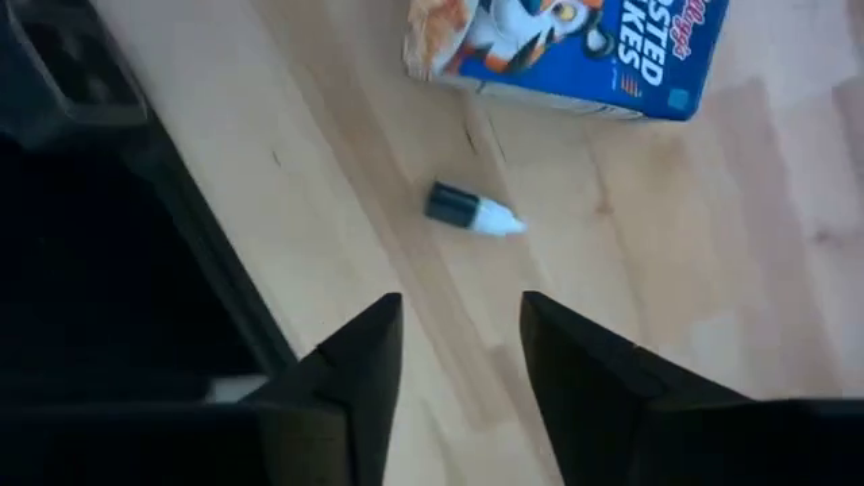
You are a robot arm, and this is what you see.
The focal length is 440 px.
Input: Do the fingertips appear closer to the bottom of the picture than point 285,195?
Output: yep
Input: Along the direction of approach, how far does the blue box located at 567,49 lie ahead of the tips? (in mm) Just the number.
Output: 87
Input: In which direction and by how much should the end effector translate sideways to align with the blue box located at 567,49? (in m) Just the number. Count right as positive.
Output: 0.042
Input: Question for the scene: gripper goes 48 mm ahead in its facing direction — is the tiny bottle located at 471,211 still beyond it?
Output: yep
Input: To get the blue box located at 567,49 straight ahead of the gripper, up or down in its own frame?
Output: up
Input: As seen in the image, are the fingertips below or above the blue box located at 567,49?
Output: below
